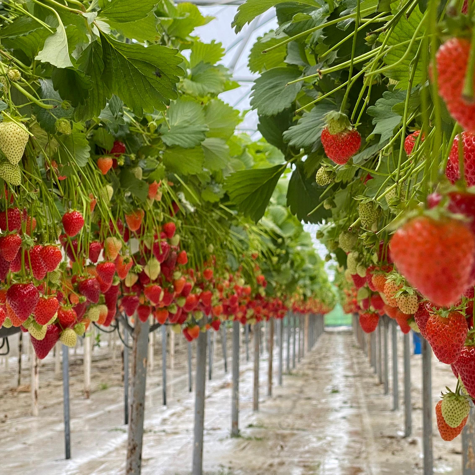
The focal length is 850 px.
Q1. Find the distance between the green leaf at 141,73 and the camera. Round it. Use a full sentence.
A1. Judging by eye, the green leaf at 141,73 is 65 cm from the camera.

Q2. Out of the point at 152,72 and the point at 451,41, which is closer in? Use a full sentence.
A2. Looking at the point at 152,72 and the point at 451,41, what sits nearer the lens is the point at 451,41.

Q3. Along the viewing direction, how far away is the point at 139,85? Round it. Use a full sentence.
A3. From where the picture was taken, the point at 139,85 is about 66 cm away.

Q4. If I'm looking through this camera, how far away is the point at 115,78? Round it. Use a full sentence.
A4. The point at 115,78 lies at roughly 66 cm from the camera.

